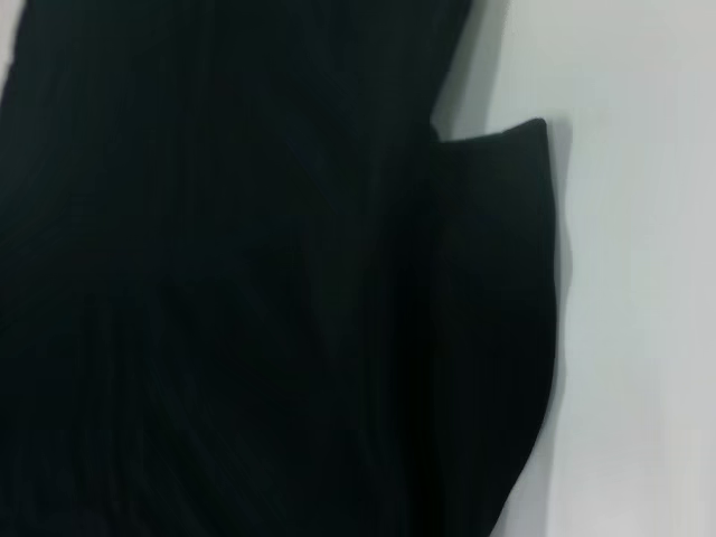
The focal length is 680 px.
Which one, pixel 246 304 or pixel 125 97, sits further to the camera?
pixel 125 97

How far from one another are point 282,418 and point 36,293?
27.6 cm

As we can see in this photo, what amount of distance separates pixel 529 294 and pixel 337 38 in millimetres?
192

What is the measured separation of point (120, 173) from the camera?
18.82 inches

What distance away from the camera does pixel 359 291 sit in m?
0.32

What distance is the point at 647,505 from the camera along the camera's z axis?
22.4cm

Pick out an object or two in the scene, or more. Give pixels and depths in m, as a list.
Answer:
- loose sleeve (503, 313): 0.271 m

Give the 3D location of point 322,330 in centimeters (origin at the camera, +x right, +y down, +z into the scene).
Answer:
(-2.0, 2.9, 32.4)

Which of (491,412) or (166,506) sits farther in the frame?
(166,506)

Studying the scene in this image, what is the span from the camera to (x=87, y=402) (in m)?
0.43

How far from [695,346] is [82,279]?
0.39 m

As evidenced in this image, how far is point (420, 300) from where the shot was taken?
11.71 inches

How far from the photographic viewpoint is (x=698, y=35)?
25.6 centimetres

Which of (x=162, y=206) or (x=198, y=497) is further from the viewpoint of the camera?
(x=162, y=206)

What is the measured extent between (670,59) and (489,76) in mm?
78

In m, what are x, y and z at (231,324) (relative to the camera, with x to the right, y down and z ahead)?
(-0.073, 0.029, 0.367)

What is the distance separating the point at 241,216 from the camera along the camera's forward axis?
1.263 ft

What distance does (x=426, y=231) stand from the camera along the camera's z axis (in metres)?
0.30
